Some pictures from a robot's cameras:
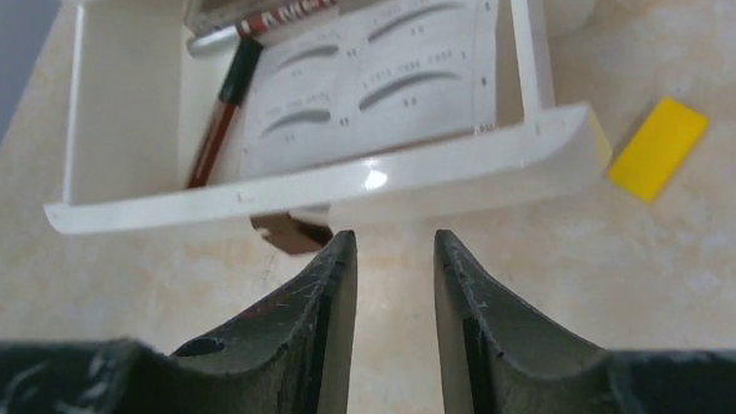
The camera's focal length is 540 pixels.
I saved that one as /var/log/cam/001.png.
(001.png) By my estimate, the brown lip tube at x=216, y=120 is 30.6cm from the camera.
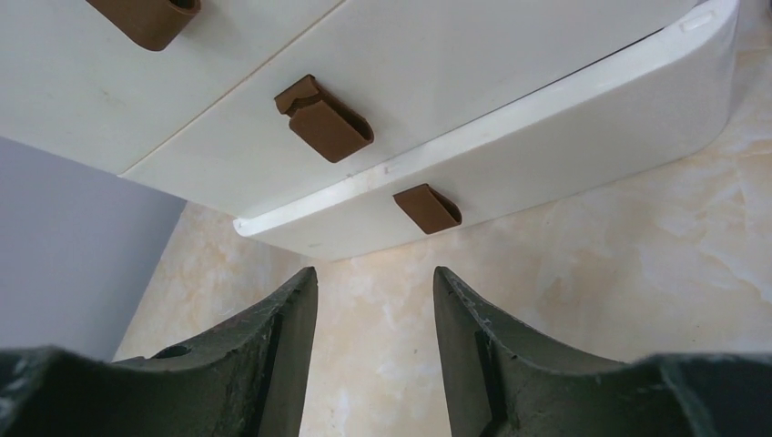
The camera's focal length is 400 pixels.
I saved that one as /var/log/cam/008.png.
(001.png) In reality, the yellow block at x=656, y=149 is 2.8cm wide.
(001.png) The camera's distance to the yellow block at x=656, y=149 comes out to 27.0cm.
